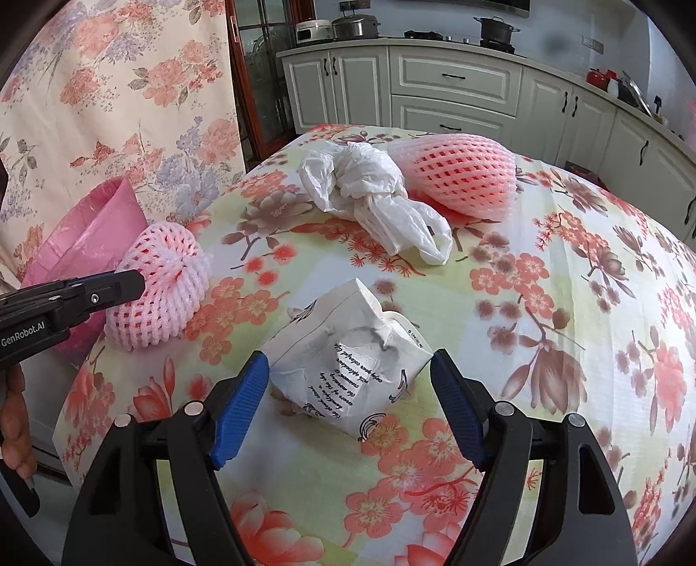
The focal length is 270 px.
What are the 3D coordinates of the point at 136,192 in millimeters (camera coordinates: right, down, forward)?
(-429, -191, 386)

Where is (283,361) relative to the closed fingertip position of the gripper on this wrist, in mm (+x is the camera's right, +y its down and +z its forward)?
(-30, -4, -16)

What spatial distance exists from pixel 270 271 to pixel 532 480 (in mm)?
227

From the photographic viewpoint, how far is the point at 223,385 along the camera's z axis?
0.284 feet

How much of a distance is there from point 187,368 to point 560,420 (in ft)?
0.80

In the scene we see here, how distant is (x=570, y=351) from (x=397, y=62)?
163.4 centimetres

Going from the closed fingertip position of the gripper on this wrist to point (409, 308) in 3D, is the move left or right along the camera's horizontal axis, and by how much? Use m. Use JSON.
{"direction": "right", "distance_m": 0.037}

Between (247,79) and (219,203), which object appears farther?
(247,79)

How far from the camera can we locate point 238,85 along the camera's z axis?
4.295 feet

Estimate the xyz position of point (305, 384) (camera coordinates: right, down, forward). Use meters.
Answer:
(-0.019, 0.041, 0.107)

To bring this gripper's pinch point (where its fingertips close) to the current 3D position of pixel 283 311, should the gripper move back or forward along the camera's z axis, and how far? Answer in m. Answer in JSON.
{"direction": "forward", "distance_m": 0.049}

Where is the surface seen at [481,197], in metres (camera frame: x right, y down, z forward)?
(0.105, -0.072, 0.187)

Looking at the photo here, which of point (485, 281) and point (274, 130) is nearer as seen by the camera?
point (485, 281)

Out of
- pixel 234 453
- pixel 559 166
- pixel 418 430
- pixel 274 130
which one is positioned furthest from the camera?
pixel 274 130

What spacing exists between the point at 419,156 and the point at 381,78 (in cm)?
152.1

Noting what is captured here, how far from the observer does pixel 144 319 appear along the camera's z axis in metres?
0.14

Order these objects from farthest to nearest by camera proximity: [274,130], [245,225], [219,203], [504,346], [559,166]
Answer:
1. [274,130]
2. [559,166]
3. [219,203]
4. [245,225]
5. [504,346]

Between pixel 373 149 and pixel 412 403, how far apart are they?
0.596 feet

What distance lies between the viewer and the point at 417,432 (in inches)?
4.81

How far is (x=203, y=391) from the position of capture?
146 millimetres

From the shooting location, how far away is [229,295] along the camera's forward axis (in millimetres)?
193

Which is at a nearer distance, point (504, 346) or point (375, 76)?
point (504, 346)

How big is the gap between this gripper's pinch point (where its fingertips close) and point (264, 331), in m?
0.07

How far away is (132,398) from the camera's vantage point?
143mm

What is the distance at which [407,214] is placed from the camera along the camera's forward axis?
0.18 metres

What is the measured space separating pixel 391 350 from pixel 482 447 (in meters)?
0.06

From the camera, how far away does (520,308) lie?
0.518 feet
